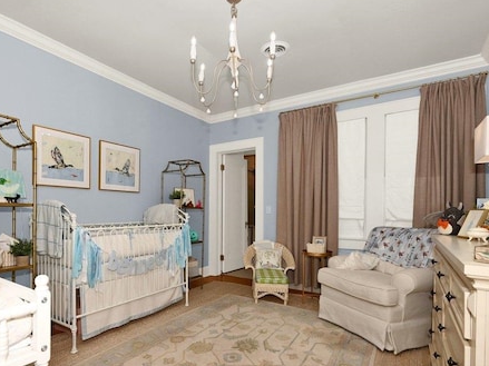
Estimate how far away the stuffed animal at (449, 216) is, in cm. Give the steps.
Edge pixels: (451, 204), (451, 235)
Physical size ≈ 25.0 cm
Apparent size = 235 - 204 = 31 px
Focal length ≈ 290 px
Distance from the camera = focal length * physical size / apparent size = 290 * 25.0 / 31 = 233.9 cm
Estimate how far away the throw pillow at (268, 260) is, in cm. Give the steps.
Edge pixels: (255, 258), (281, 258)
Physical size ≈ 36.2 cm
Apparent size = 281 - 255 = 26 px
Distance from the camera = focal length * physical size / apparent size = 290 * 36.2 / 26 = 403.8 cm
